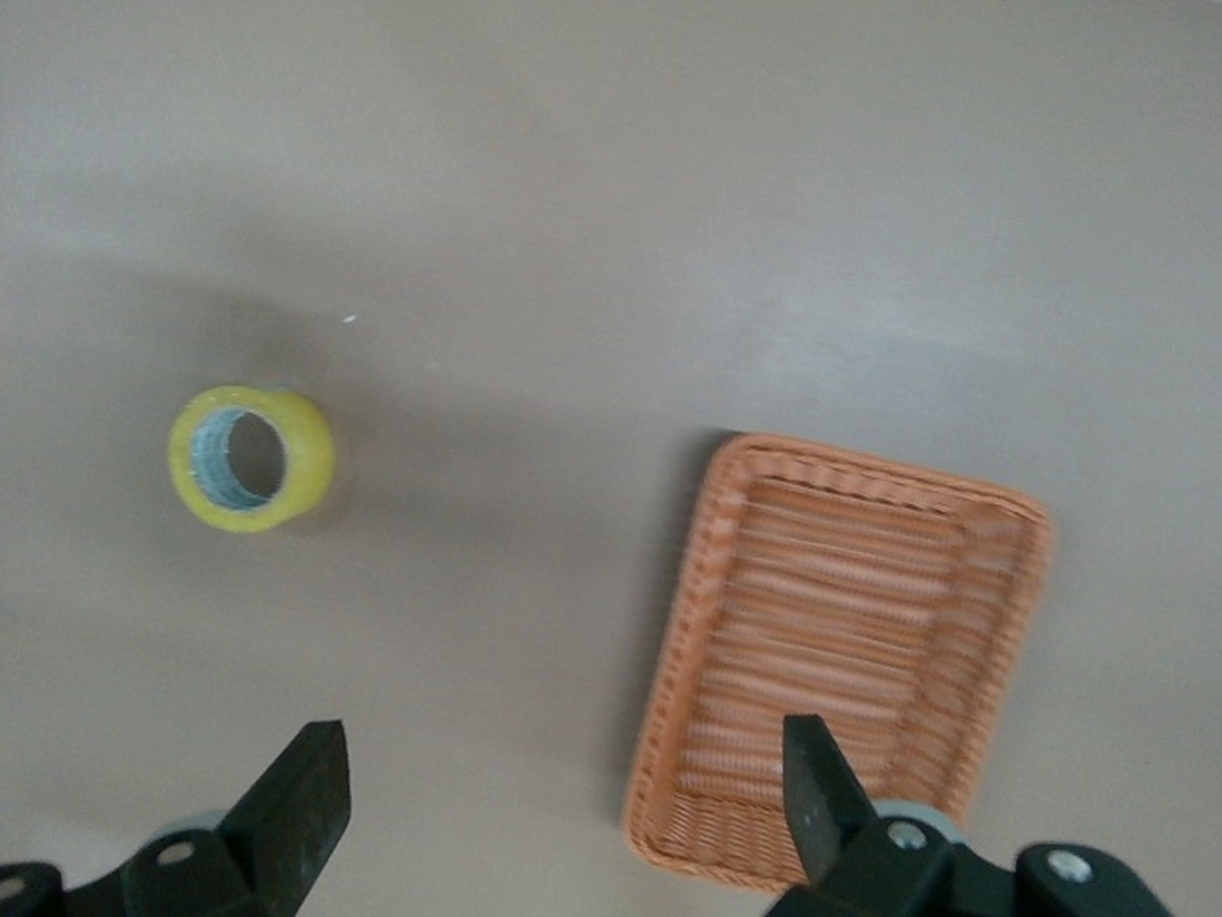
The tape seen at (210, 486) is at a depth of 57 centimeters.
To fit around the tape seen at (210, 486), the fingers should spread 12 centimeters.
